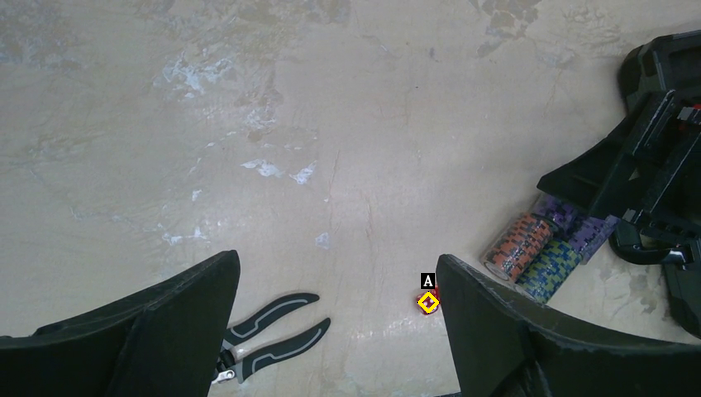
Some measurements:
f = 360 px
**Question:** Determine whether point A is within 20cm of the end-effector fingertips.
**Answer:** No.

